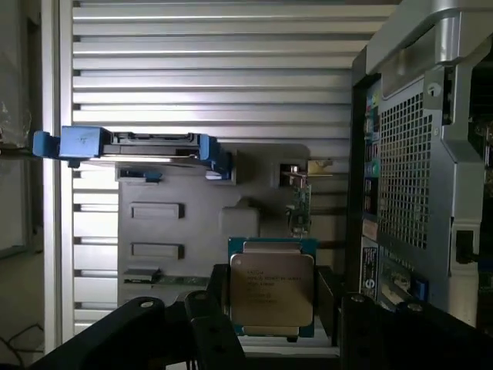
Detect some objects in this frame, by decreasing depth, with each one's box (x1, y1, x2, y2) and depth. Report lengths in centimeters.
gray plastic panel: [119, 144, 309, 304], 34.8 cm
silver computer case: [367, 0, 493, 325], 19.9 cm

